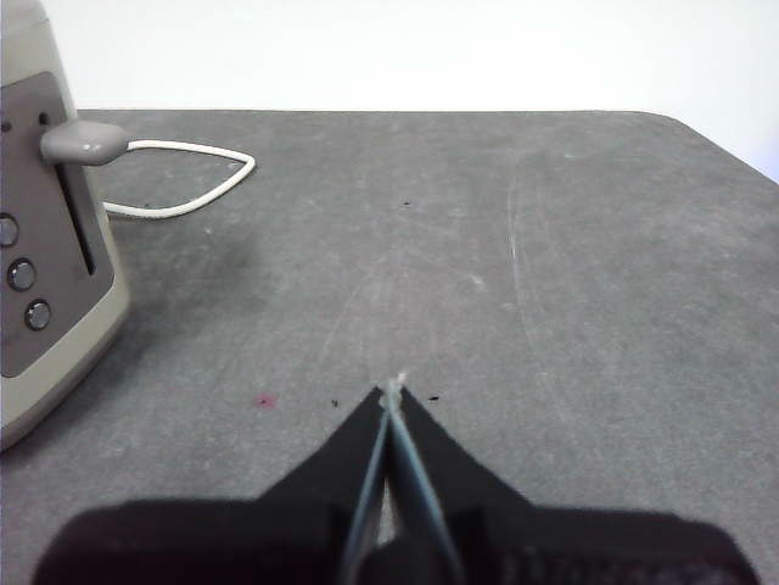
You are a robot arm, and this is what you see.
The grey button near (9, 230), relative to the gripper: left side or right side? Left.
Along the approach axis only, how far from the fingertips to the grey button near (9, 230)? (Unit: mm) Looks like 97 mm.
